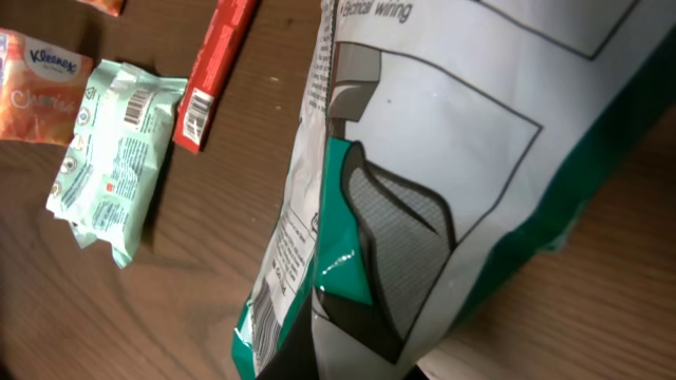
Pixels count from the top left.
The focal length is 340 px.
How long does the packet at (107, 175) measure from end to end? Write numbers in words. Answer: Thirteen centimetres
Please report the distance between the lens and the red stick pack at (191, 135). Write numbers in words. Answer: Twenty-three centimetres
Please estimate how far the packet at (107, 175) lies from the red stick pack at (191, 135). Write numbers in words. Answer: Seven centimetres
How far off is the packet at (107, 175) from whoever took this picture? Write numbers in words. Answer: Twenty-four centimetres
